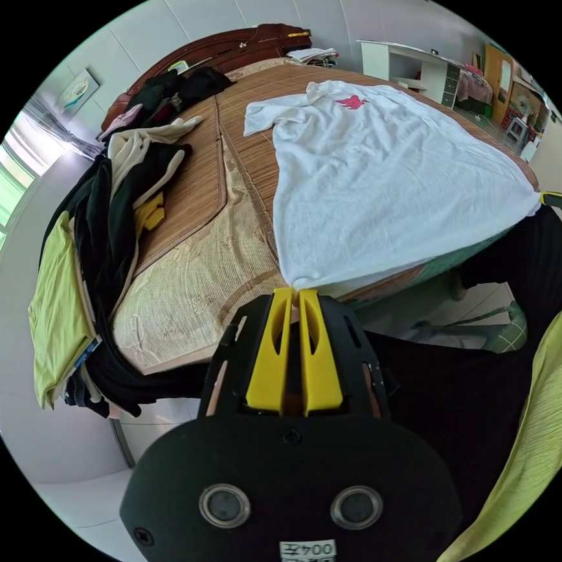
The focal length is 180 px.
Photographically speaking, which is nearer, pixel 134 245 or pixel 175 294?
pixel 175 294

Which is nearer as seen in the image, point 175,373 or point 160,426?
point 175,373

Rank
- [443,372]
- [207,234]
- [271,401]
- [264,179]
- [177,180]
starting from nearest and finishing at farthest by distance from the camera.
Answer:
[271,401], [443,372], [207,234], [264,179], [177,180]

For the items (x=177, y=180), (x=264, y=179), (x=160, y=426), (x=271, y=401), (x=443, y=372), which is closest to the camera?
(x=271, y=401)

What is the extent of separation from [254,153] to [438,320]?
2.906ft

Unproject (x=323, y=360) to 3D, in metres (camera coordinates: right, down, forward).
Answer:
(0.018, 0.034, 0.072)

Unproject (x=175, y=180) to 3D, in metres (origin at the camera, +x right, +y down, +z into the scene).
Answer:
(-0.267, -0.255, 0.382)

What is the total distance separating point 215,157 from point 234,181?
5.96 inches

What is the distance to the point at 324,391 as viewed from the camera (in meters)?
0.061

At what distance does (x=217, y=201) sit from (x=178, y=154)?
10.74 inches

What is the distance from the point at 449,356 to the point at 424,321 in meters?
0.651

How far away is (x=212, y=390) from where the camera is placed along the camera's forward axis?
2.43 inches

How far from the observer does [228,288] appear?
177 mm

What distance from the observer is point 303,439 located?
0.135ft

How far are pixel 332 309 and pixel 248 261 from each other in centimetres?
10.7

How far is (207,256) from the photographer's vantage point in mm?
194

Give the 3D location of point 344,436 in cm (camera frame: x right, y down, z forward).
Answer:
(1.9, 4.7, 4.1)

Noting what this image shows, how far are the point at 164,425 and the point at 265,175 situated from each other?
129.6 centimetres

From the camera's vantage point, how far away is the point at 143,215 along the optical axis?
31.0cm

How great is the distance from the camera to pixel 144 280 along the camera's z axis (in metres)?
0.248

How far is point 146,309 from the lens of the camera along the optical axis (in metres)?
0.201

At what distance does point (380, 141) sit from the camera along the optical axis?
0.806 ft

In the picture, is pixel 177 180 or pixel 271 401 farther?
pixel 177 180
